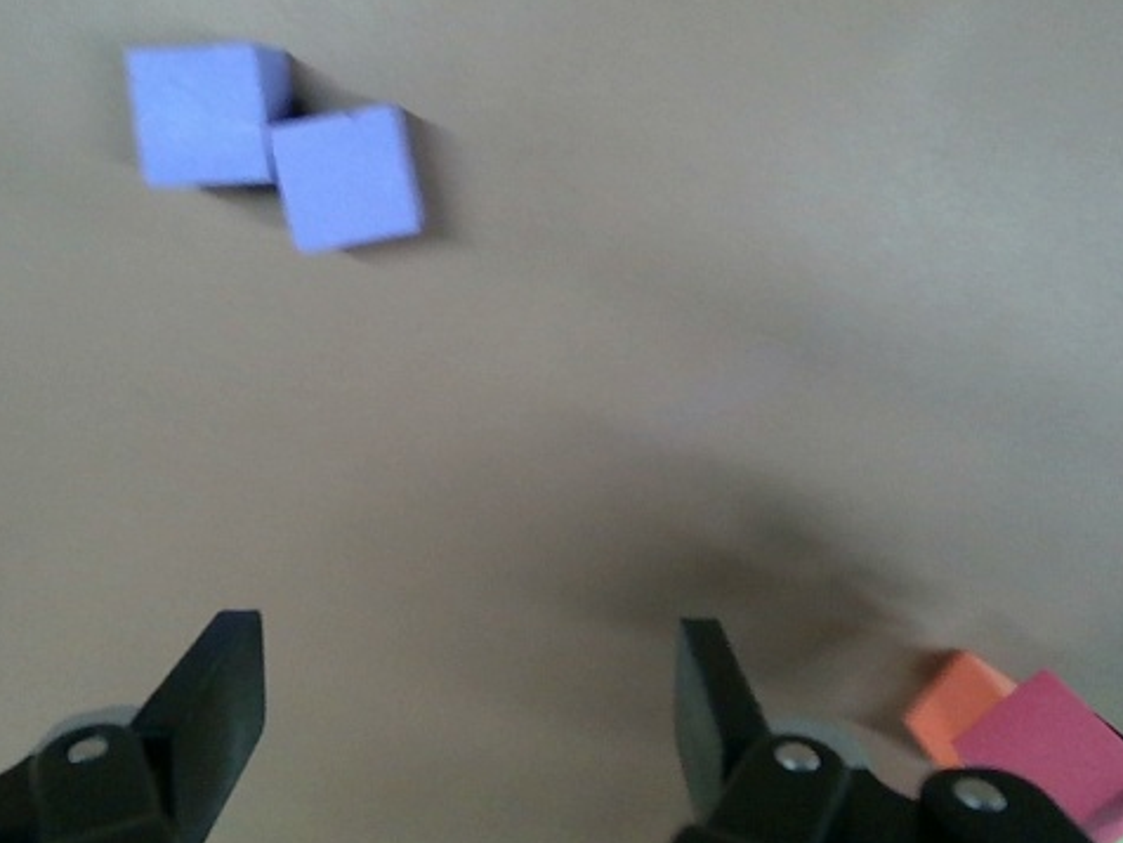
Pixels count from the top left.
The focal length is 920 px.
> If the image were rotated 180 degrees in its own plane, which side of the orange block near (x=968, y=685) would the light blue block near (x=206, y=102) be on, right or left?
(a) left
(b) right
(b) right
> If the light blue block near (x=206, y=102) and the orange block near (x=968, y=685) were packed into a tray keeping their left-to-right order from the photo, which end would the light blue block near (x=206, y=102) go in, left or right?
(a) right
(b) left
(b) left
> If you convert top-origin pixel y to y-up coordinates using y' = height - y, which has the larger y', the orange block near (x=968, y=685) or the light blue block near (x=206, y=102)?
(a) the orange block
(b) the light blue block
(b) the light blue block
